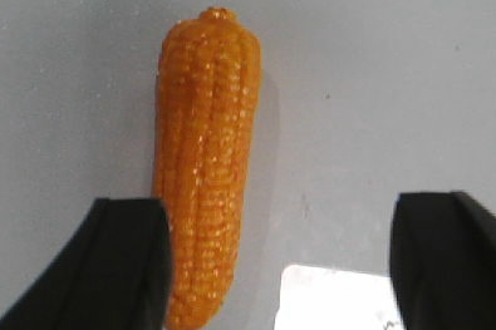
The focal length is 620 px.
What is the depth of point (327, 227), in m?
0.29
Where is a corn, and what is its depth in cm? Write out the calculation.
Position in the image: (209, 79)
Edges: (154, 169), (245, 177)
Size in the image = sqrt((245 - 154)^2 + (177 - 169)^2) = 91 px
Real size: about 3.8 cm
Distance from the camera = focal length * real size / size in the image = 620 * 3.8 / 91 = 25.9 cm
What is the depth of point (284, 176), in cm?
29.2
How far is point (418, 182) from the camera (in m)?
0.29
